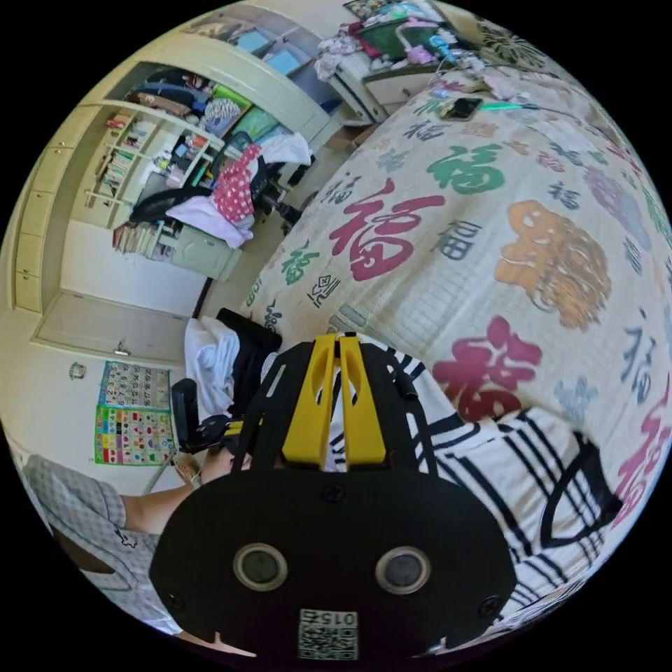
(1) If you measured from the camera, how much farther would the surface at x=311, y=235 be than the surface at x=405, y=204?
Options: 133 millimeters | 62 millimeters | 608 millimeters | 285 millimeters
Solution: 133 millimeters
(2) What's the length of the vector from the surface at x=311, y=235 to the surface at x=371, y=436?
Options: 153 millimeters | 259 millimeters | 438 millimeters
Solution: 438 millimeters
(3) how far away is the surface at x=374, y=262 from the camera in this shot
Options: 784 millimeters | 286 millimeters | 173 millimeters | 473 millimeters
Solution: 286 millimeters
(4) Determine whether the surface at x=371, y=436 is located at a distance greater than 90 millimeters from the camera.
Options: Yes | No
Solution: No
